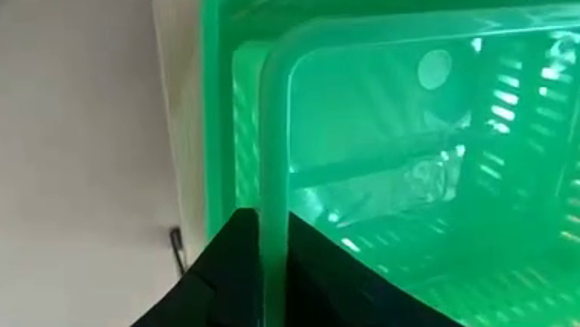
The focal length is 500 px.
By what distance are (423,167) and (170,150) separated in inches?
4.45

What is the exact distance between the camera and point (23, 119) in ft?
0.669

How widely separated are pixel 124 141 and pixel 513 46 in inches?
6.57

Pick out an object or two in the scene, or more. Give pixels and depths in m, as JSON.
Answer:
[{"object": "green basket", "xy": [473, 141], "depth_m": 0.207}]

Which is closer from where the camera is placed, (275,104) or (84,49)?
(275,104)

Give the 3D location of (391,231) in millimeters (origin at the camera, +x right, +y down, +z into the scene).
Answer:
(39, 26, 202)

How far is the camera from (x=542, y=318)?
19.4cm

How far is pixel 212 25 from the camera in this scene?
0.130 m

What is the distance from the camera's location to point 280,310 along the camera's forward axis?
0.295 feet

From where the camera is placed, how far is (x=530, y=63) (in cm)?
20.2

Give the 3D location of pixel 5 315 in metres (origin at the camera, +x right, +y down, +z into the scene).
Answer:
(-0.135, 0.072, 0.221)

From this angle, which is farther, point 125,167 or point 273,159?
point 125,167

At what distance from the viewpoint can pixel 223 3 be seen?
0.129 metres

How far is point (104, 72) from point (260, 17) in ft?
0.348

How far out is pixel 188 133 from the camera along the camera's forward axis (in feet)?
0.730

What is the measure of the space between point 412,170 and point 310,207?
4.5 centimetres

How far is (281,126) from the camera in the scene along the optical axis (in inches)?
3.32

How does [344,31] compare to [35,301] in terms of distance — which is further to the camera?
[35,301]
